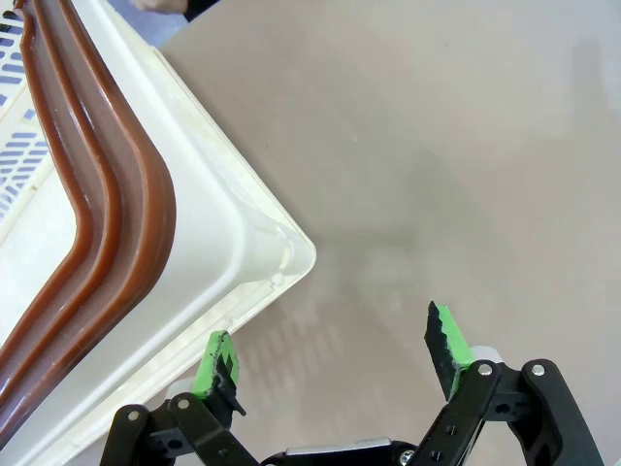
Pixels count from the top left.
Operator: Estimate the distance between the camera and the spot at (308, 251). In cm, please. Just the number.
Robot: 24.3
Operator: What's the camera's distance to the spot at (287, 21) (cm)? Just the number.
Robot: 26.6
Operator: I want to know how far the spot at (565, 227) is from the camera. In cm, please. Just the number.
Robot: 22.1
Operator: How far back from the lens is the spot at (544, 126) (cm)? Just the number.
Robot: 22.9
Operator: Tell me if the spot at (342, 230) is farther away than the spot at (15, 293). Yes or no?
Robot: no
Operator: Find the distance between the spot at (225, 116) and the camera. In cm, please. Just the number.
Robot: 26.6
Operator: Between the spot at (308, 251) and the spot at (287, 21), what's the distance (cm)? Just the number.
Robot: 20.1
